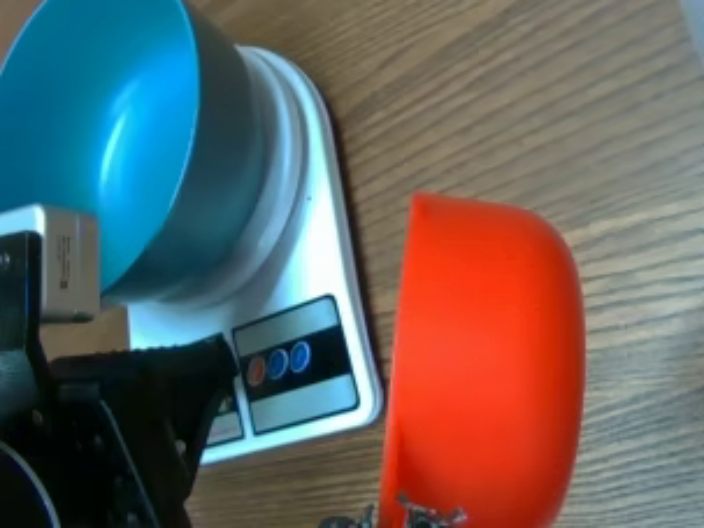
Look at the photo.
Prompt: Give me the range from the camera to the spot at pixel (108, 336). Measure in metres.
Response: About 0.482 metres from the camera.

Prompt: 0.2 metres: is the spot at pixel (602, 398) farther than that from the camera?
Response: Yes.

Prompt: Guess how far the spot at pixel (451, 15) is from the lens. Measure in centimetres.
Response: About 37.0 centimetres from the camera.

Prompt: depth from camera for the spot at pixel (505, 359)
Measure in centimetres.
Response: About 10.4 centimetres from the camera.

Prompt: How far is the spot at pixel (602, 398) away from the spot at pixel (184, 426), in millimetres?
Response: About 172 millimetres.

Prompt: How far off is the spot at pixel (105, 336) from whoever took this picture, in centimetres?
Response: 48.4 centimetres.

